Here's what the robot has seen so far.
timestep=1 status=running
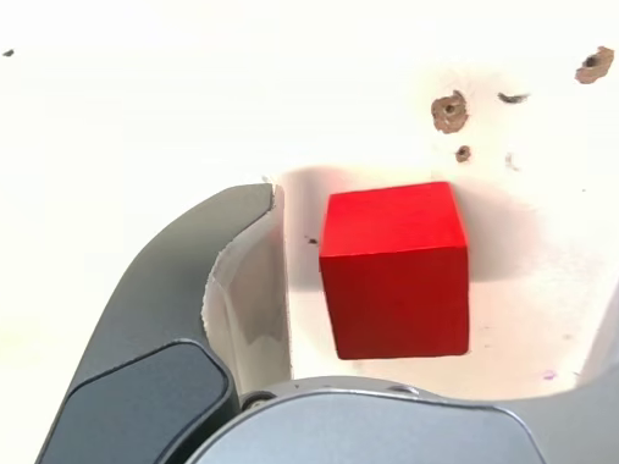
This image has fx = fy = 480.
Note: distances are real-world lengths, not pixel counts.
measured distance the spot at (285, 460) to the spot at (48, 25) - 152mm
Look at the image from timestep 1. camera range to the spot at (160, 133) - 156mm
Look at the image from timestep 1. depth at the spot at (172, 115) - 152mm
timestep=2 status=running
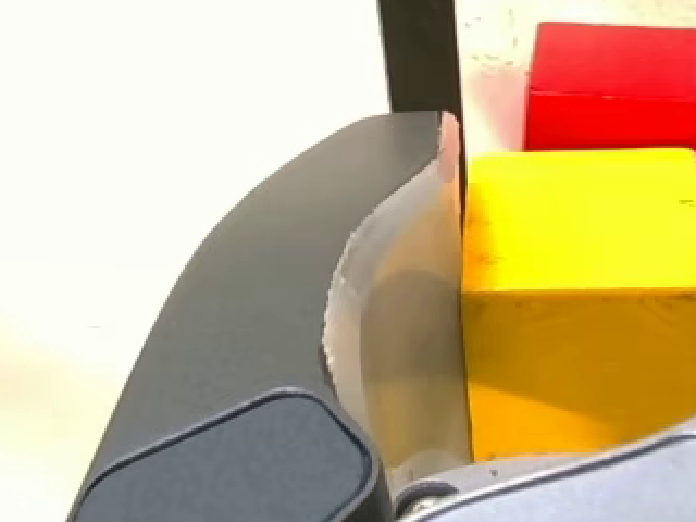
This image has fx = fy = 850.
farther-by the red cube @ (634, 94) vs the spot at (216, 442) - 73mm
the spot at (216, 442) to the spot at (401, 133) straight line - 49mm
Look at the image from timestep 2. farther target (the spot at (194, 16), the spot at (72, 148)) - the spot at (72, 148)
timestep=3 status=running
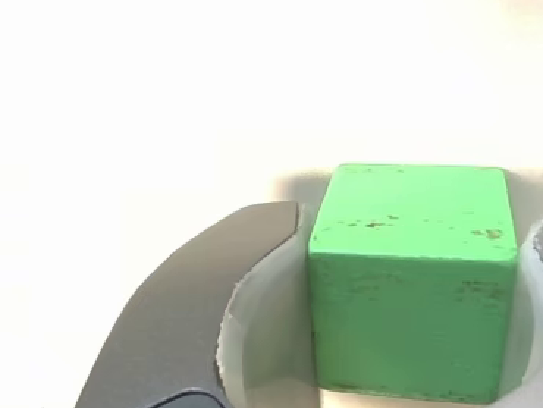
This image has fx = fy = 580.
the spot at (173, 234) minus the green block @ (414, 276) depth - 57mm
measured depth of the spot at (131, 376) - 76mm
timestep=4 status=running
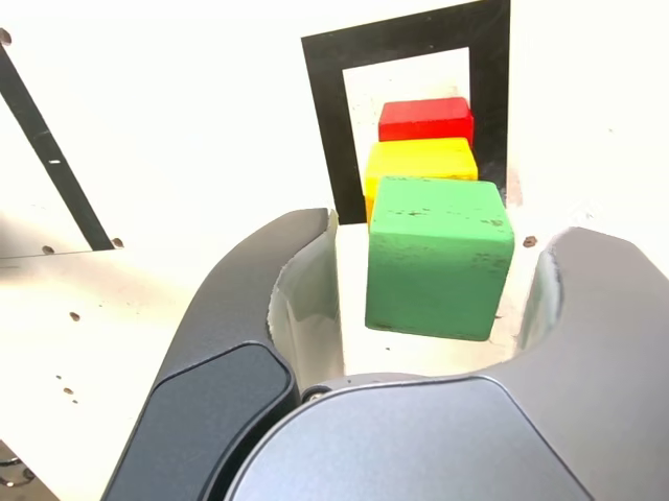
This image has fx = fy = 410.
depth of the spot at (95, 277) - 313mm
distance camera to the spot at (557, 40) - 177mm
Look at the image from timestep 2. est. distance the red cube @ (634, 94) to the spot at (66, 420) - 224mm
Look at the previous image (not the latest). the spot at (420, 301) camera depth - 101mm
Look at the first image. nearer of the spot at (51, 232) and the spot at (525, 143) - the spot at (525, 143)
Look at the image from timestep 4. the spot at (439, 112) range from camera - 179mm
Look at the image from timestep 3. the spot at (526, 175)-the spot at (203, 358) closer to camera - the spot at (203, 358)
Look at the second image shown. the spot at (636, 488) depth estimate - 59mm
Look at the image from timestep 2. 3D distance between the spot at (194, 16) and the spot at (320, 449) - 151mm
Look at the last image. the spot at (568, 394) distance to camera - 57mm
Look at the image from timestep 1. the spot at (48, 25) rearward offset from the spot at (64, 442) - 83mm
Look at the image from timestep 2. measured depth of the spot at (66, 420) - 298mm
